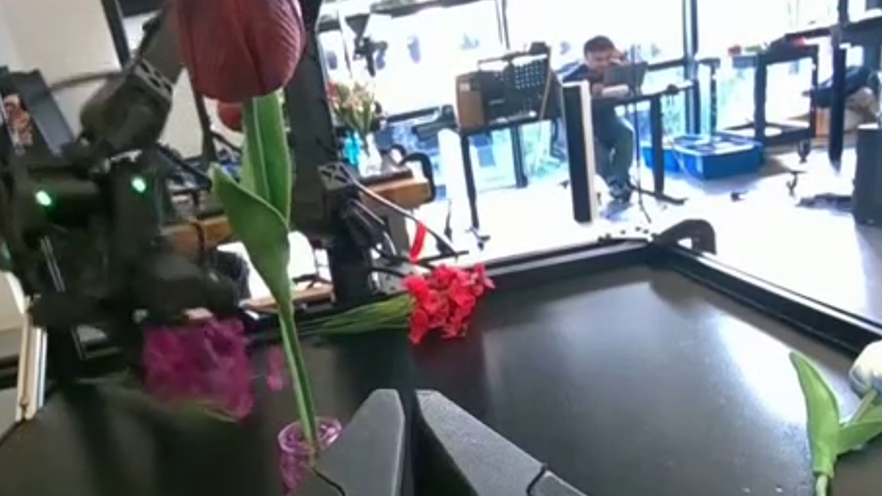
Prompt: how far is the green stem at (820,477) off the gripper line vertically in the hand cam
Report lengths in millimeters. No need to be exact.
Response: 157 down

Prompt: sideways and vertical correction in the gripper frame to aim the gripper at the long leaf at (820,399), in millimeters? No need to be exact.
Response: 278 to the right; 129 down

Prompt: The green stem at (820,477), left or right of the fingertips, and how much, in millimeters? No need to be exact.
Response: 256 to the right

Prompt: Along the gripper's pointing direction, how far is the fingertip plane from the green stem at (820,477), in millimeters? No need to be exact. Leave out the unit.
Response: 211

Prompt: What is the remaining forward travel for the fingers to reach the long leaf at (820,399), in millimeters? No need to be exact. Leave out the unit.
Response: 254

